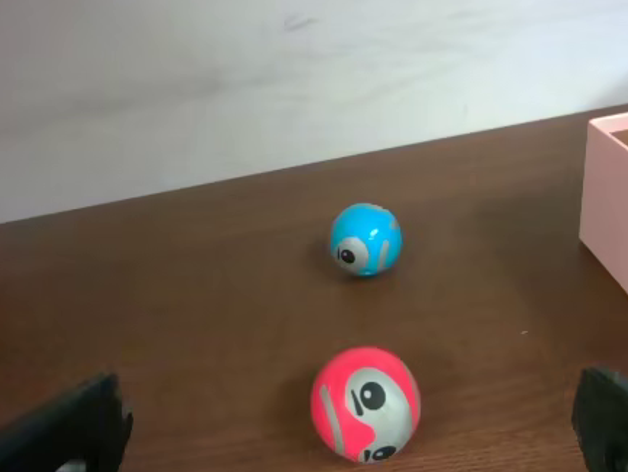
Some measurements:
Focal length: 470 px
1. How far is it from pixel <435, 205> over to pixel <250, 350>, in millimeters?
234 mm.
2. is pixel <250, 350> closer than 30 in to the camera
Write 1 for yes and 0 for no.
1
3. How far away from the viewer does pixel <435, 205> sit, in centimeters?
46.7 cm.
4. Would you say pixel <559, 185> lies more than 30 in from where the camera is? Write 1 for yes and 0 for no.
0
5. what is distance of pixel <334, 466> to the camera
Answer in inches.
10.3 in.
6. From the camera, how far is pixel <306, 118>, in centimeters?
60.0 cm.
